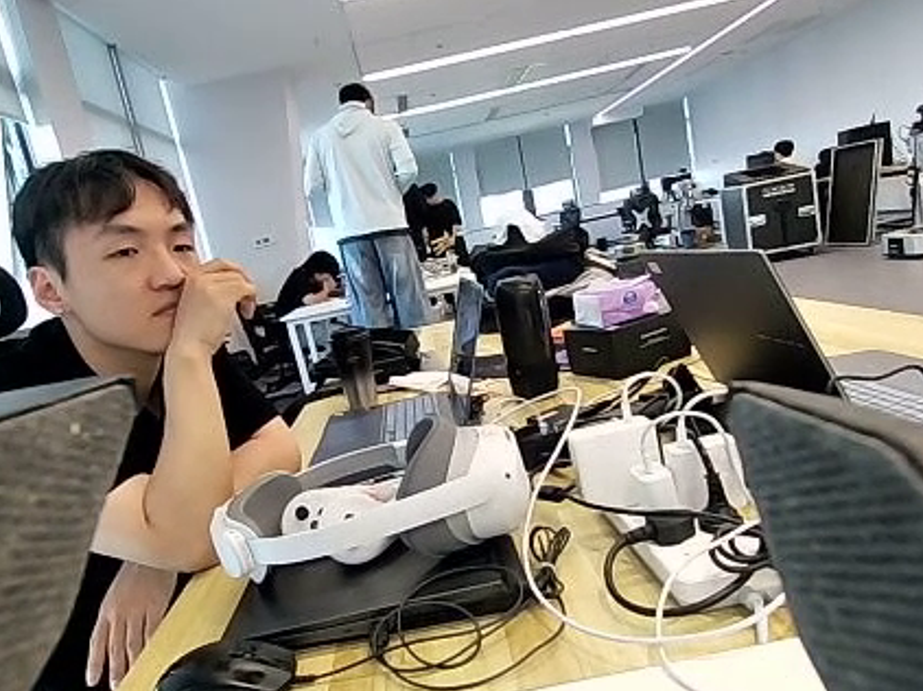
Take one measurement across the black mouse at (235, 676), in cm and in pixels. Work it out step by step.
Physical size ≈ 10.1 cm
Opposite edges: (156, 685), (293, 670)
Size in pixels = √((293 − 156)² + (685 − 670)²) = 138 px
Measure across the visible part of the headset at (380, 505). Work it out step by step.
Physical size ≈ 27.7 cm
Opposite edges: (220, 563), (518, 457)
Size in pixels = √((518 − 220)² + (563 − 457)²) = 316 px
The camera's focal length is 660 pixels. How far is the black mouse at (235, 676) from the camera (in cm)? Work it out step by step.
Distance from the camera = focal length × physical size / size in pixels = 660 × 10.1 / 138 = 48.3 cm
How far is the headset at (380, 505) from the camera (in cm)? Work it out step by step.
Distance from the camera = focal length × physical size / size in pixels = 660 × 27.7 / 316 = 57.9 cm
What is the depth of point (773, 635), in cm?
44.0
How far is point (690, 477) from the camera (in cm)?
55.6
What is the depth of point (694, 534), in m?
0.521
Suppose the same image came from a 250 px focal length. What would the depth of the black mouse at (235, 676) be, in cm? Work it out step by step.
Distance from the camera = focal length × physical size / size in pixels = 250 × 10.1 / 138 = 18.3 cm
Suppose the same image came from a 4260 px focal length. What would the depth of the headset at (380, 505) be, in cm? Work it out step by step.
Distance from the camera = focal length × physical size / size in pixels = 4260 × 27.7 / 316 = 373.4 cm
